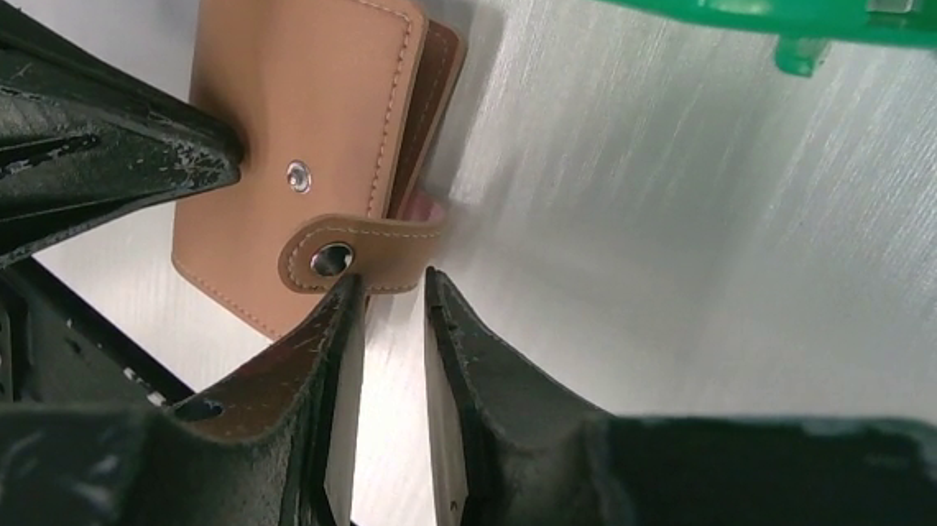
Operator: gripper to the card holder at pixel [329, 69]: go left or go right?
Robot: left
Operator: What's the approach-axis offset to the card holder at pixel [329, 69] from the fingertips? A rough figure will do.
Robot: 4 cm
